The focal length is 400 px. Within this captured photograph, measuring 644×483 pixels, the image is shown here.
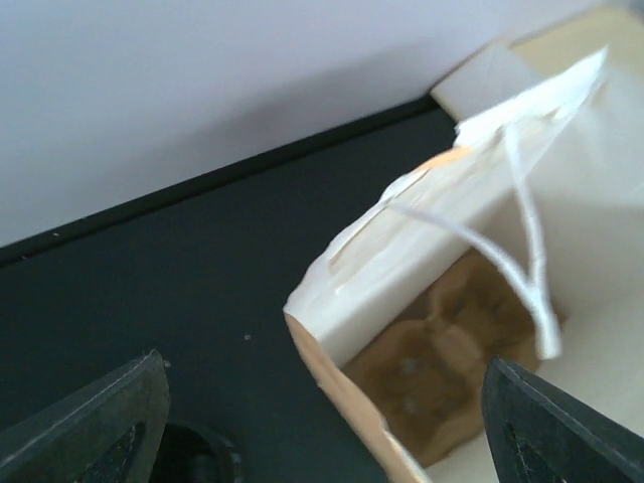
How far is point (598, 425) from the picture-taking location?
2.41 inches

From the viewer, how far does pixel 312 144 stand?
51.3cm

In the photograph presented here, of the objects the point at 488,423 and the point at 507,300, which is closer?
the point at 488,423

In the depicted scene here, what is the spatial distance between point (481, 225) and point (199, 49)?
29.8 cm

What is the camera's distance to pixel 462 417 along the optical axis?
327mm

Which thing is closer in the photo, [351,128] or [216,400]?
[216,400]

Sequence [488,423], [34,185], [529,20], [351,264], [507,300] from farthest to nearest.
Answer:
[529,20] > [34,185] > [507,300] > [351,264] > [488,423]

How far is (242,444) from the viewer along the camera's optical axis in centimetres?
37.1

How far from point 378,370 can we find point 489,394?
0.928 ft

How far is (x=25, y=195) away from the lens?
42.1 cm

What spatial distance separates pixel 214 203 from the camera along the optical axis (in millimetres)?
480

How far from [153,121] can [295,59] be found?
0.160 metres

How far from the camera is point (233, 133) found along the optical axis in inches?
18.35

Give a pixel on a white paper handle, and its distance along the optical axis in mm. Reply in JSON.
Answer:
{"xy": [534, 254], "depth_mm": 316}

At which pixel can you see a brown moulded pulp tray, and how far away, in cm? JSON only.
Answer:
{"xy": [443, 371], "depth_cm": 35.3}

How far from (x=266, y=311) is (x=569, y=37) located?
0.526 metres

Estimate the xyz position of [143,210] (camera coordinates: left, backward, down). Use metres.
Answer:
(0.221, -0.485, -0.041)

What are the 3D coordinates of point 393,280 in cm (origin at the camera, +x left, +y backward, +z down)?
(-4.8, -26.6, 2.4)

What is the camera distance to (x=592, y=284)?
0.298m
